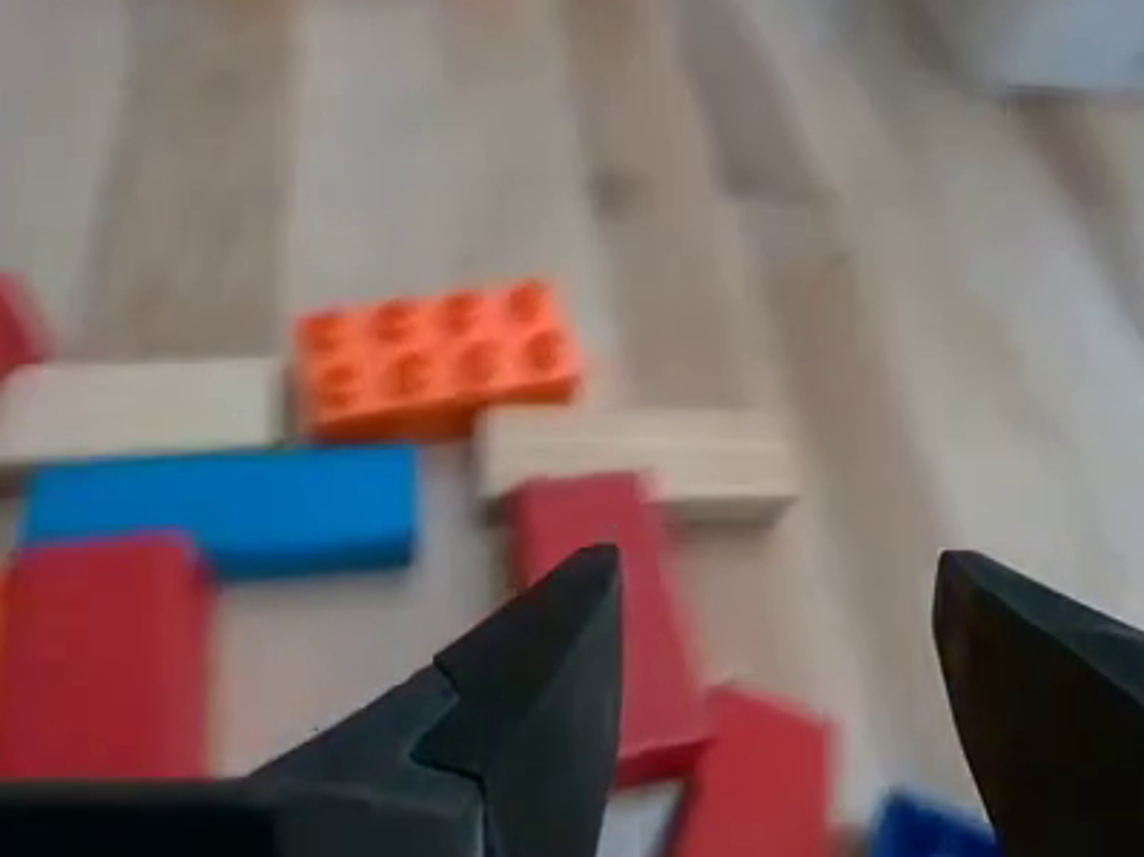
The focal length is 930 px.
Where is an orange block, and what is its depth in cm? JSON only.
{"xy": [408, 362], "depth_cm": 21.5}
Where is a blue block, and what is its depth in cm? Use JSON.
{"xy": [288, 511], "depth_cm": 19.6}
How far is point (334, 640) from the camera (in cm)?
19.8
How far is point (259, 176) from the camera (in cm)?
26.4
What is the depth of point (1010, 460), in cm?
26.9
